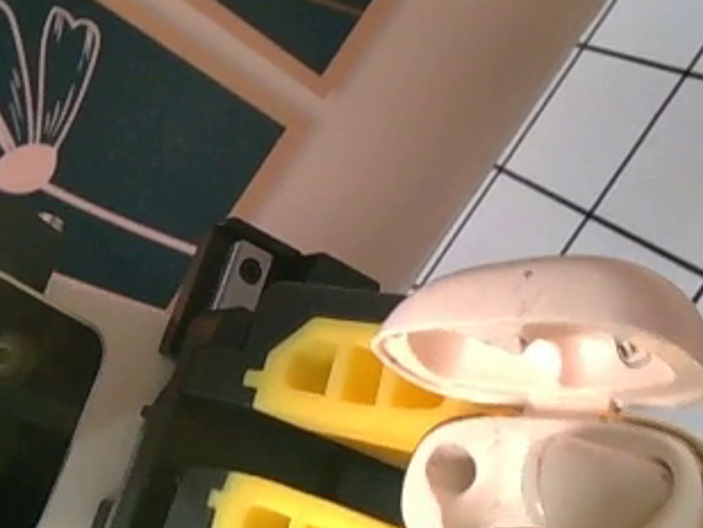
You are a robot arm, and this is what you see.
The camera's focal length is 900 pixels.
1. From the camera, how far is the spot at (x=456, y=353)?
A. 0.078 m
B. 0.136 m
B
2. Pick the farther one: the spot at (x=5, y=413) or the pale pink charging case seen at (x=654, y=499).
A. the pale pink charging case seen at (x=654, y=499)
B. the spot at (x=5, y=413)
B
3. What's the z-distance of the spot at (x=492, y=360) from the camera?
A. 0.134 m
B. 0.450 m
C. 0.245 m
A
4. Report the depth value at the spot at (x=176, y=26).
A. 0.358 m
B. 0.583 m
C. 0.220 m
B
